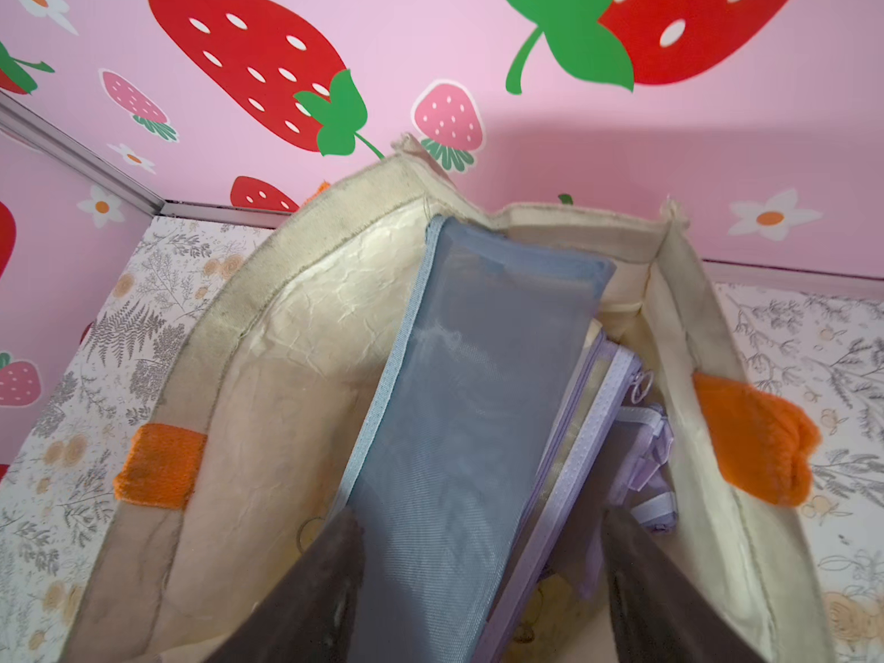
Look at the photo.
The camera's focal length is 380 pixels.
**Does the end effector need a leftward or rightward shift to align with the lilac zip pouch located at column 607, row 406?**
right

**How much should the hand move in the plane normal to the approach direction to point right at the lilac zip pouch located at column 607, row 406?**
3.0 inches right; 2.3 inches down

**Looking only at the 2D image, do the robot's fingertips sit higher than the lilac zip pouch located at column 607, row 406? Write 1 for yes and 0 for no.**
0

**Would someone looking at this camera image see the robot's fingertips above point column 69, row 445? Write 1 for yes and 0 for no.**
0

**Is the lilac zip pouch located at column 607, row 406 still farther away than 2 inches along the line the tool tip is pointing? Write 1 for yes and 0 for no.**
1

